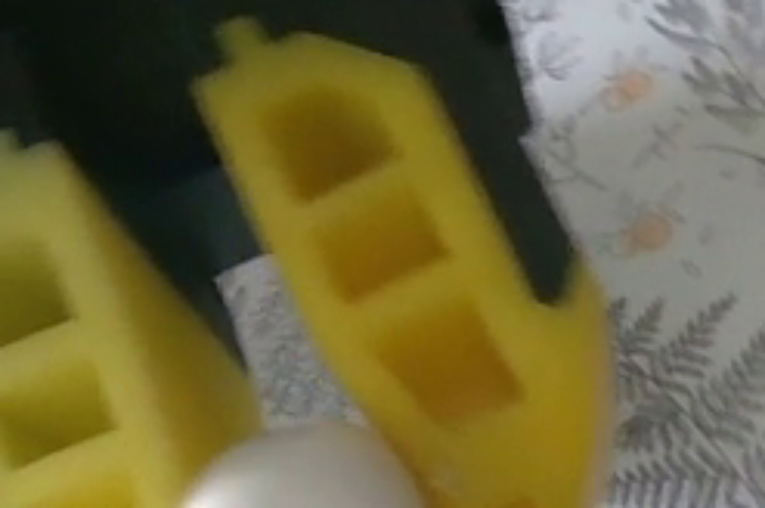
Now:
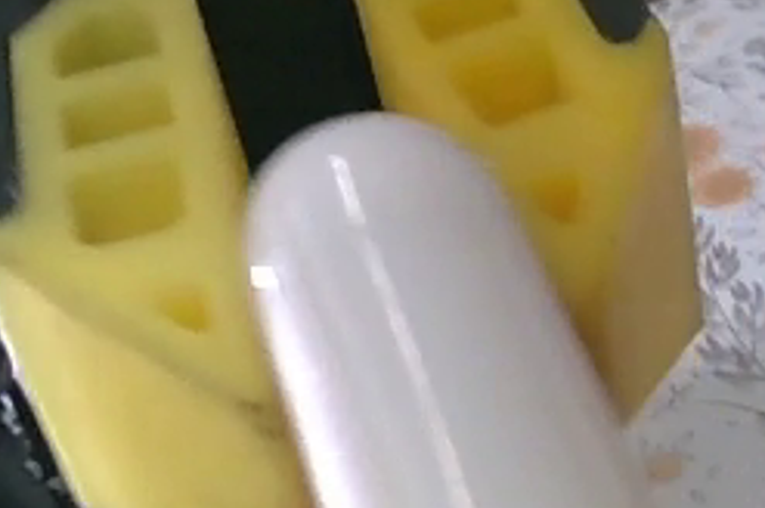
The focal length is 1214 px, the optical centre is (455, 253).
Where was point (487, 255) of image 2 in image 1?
moved
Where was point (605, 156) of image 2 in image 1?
moved
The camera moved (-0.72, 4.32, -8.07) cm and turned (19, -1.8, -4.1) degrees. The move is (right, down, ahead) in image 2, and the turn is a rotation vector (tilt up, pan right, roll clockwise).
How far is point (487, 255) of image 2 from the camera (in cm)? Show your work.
In image 1: it moved, so can't triangulate
Depth ≈ 8.9 cm
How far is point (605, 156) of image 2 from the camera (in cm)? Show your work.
In image 1: it moved, so can't triangulate
Depth ≈ 10.4 cm
